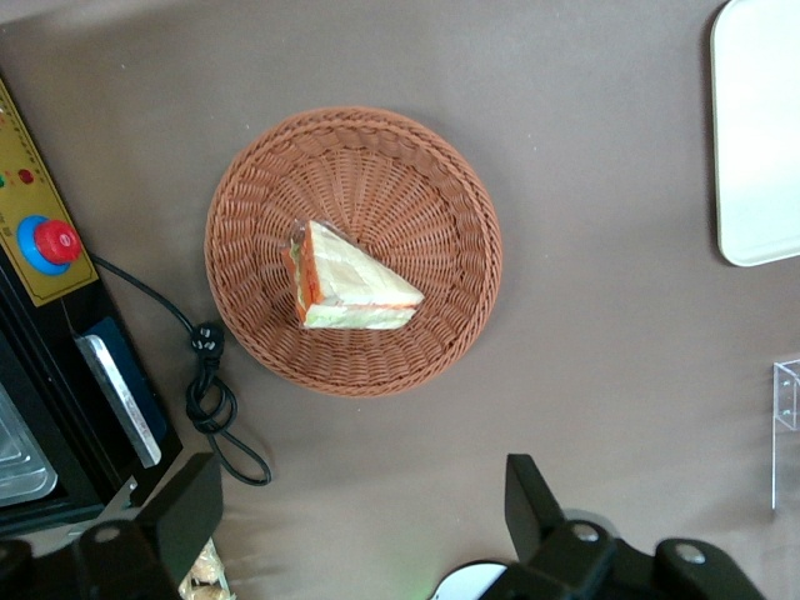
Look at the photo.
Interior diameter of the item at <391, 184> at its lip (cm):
27.3 cm
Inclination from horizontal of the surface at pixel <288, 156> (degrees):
60 deg
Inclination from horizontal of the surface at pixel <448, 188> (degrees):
61 deg
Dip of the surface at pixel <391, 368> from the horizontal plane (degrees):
54 deg
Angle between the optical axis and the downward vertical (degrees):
18 deg
